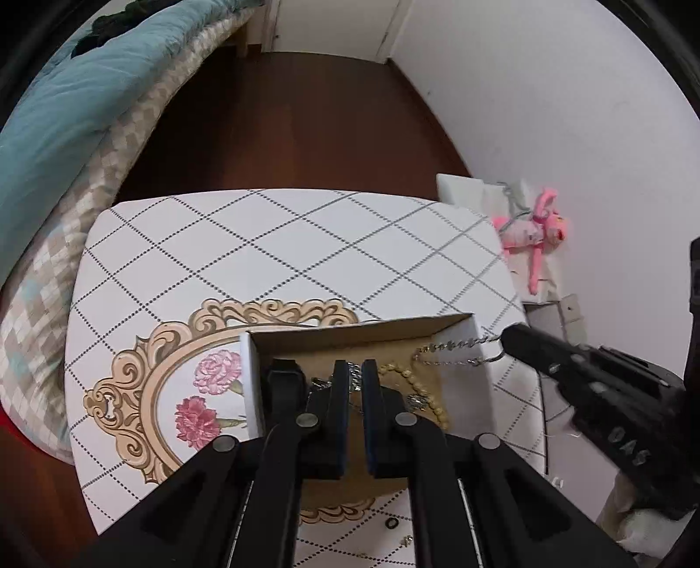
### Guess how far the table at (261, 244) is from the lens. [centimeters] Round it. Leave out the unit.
25

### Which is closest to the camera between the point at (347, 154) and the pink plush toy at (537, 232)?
pink plush toy at (537, 232)

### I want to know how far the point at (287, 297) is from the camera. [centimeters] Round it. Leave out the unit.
24

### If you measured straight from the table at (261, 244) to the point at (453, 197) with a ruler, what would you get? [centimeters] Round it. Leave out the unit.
64

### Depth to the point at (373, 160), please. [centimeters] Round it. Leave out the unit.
97

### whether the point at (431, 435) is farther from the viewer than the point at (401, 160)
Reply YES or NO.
NO.

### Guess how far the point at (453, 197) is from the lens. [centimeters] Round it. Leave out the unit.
71

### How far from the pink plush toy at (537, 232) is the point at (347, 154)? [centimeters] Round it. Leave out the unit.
74

